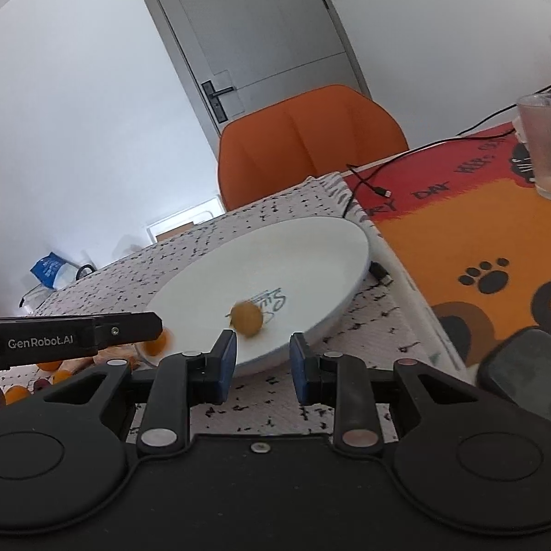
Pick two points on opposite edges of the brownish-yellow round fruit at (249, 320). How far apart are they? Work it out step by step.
Actual span ≈ 2.7 cm
Edges: (232, 308), (261, 328)
Apparent span = √((261 − 232)² + (328 − 308)²) = 35 px
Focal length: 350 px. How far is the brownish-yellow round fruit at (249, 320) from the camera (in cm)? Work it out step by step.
Depth = focal length × actual span ÷ apparent span = 350 × 2.7 ÷ 35 = 27.0 cm
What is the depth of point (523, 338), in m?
0.13
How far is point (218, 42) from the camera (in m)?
1.49
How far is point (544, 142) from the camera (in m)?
0.23
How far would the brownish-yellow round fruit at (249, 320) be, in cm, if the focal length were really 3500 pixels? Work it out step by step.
Depth = focal length × actual span ÷ apparent span = 3500 × 2.7 ÷ 35 = 270.0 cm
